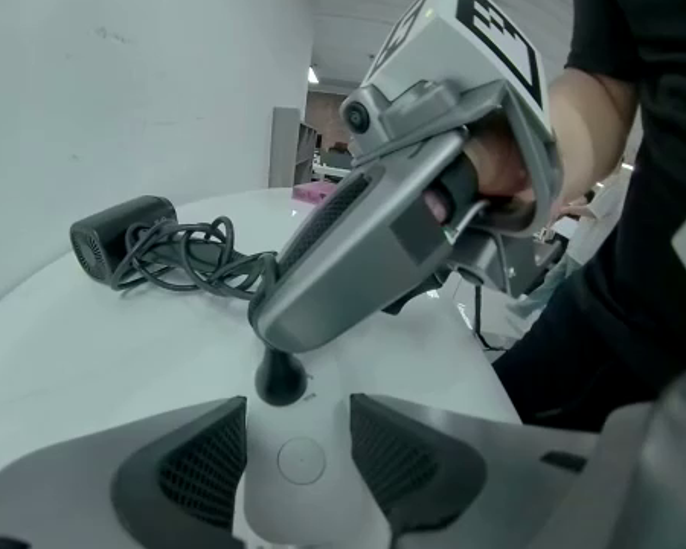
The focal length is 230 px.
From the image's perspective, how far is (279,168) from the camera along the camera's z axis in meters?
1.126

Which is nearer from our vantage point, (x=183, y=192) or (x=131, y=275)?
(x=131, y=275)

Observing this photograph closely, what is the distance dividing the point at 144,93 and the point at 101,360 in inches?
17.22

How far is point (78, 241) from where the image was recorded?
0.441ft

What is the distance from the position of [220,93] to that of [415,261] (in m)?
0.720

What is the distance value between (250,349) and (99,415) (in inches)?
4.66

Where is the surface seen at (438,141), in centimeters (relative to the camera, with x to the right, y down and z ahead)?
(4.1, -5.4, 8.9)

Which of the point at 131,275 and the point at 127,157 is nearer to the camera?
the point at 131,275

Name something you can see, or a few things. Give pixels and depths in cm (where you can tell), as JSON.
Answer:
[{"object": "white power strip", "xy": [288, 484], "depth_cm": 9.1}, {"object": "black plug", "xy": [281, 378]}]

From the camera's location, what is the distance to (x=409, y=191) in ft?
0.281

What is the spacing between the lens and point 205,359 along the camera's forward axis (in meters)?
0.142

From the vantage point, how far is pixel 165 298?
0.178 meters

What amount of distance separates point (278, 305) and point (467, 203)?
97 mm

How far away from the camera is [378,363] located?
18.1cm

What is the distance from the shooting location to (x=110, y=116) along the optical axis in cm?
19.4

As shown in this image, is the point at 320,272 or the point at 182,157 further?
the point at 182,157

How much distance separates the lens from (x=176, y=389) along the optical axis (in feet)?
0.379

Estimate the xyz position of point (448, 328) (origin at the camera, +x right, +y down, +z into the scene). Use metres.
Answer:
(0.115, 0.056, 0.242)
